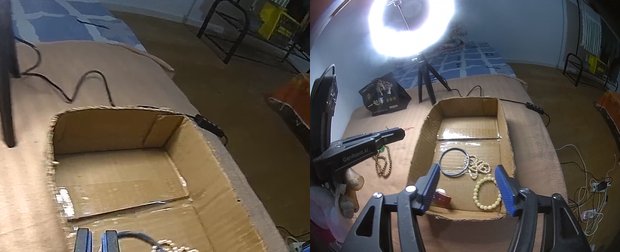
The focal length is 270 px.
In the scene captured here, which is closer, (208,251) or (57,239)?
(57,239)

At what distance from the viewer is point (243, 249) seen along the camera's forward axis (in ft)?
0.836

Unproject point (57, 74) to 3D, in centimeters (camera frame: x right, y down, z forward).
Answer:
(-14.6, -8.2, 39.6)

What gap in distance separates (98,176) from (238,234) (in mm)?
164

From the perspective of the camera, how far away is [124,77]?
0.465 metres

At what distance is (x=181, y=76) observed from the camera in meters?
1.363

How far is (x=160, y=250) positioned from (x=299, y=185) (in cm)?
112.2

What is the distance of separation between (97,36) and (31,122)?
324mm

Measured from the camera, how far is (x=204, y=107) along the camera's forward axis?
1.233 meters

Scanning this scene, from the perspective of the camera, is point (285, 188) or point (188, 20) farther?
point (188, 20)

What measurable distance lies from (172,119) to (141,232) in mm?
136

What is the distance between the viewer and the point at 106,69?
0.462 meters

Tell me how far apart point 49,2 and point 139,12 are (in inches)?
50.68

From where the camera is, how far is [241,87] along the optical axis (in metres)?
1.581

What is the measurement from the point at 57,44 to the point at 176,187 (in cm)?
33.1

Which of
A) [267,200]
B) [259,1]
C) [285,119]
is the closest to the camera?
[267,200]

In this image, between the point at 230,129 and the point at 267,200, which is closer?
the point at 267,200

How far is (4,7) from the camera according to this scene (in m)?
0.222

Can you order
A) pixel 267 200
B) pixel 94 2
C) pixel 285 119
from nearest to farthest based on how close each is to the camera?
pixel 94 2 < pixel 267 200 < pixel 285 119

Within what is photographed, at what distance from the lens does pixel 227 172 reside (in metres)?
0.404

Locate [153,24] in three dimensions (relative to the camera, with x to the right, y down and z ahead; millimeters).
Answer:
(12, -692, 1772)

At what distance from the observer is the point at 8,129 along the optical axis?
0.271 metres

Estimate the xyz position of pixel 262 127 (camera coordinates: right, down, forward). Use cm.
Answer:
(56.3, -0.7, 134.5)
